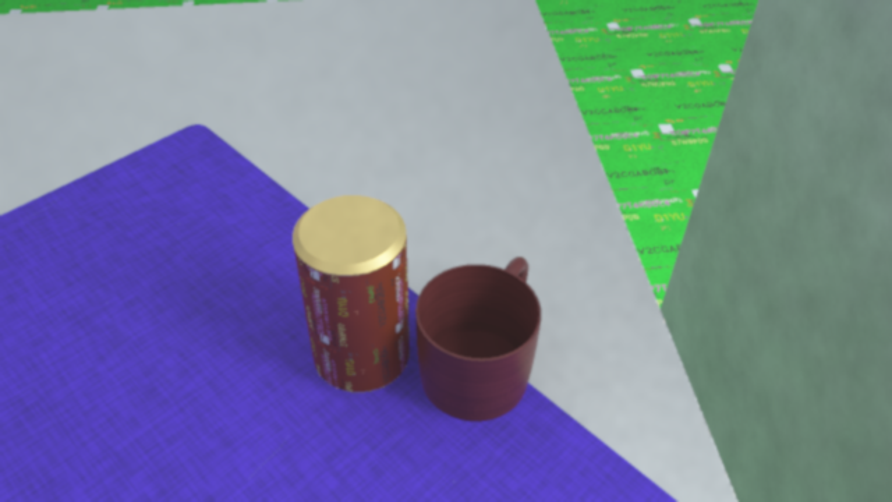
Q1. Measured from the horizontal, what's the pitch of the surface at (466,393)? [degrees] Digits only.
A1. 88

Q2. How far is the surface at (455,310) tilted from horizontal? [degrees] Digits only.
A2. 88

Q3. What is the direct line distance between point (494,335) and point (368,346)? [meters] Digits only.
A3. 0.105

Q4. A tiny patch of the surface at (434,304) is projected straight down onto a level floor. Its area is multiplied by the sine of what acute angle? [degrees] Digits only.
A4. 1

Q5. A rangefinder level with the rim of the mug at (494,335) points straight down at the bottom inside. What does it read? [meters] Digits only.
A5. 0.064

